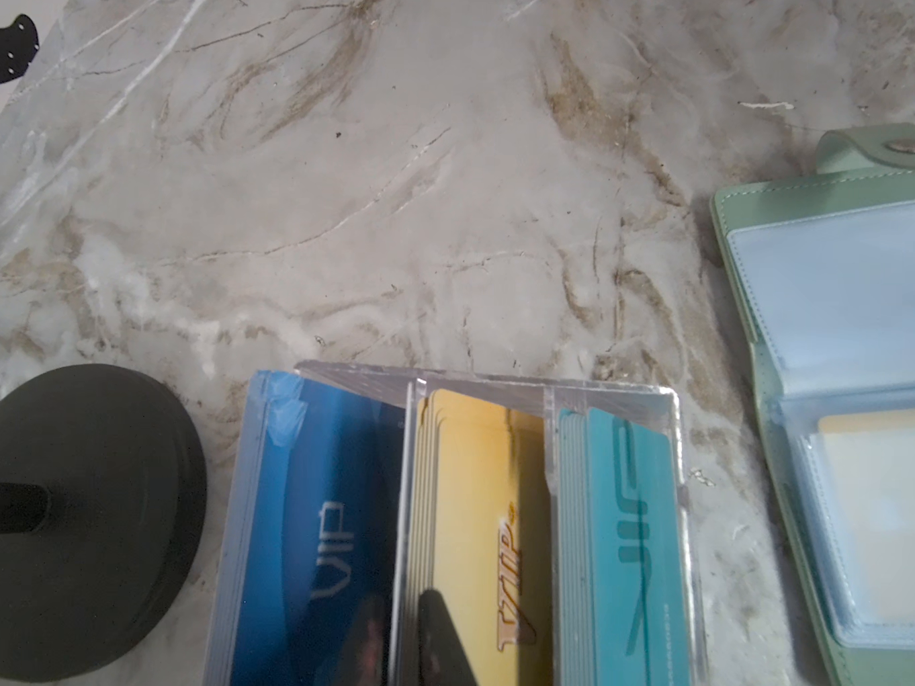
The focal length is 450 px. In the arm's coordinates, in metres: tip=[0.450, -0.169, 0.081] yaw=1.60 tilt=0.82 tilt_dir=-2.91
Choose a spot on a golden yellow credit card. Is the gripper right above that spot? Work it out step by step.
Golden yellow credit card: pixel (490, 566)
Where the gripper would land: (438, 590)
Offset right in the image ≈ 0.019 m
Offset up in the image ≈ 0.010 m
Image right, in the arm's axes = (cos(yaw), sin(yaw)) = (cos(1.60), sin(1.60)) = (-0.029, 1.000)
Image up, in the arm's axes = (-sin(yaw), cos(yaw)) = (-1.000, -0.029)
Move = offset right × image right + offset up × image up = 0.019 × (-0.029, 1.000) + 0.010 × (-1.000, -0.029) = (-0.011, 0.019) m
Target = tip + move = (0.450, -0.169) + (-0.011, 0.019) = (0.439, -0.150) m
Distance to move = √((-0.011)² + 0.019²) = 0.022 m
Lined up (within 0.02 m)? 0.022 ≥ 0.02, so no
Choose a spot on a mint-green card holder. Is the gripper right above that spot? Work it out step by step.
Mint-green card holder: pixel (889, 257)
Where the gripper would land: (438, 590)
Offset right in the image ≈ 0.156 m
Offset up in the image ≈ 0.097 m
Image right, in the arm's axes = (cos(yaw), sin(yaw)) = (cos(1.60), sin(1.60)) = (-0.029, 1.000)
Image up, in the arm's axes = (-sin(yaw), cos(yaw)) = (-1.000, -0.029)
Move = offset right × image right + offset up × image up = 0.156 × (-0.029, 1.000) + 0.097 × (-1.000, -0.029) = (-0.102, 0.153) m
Target = tip + move = (0.450, -0.169) + (-0.102, 0.153) = (0.348, -0.016) m
Distance to move = √((-0.102)² + 0.153²) = 0.184 m
Lined up (within 0.02 m)? 0.184 ≥ 0.02, so no
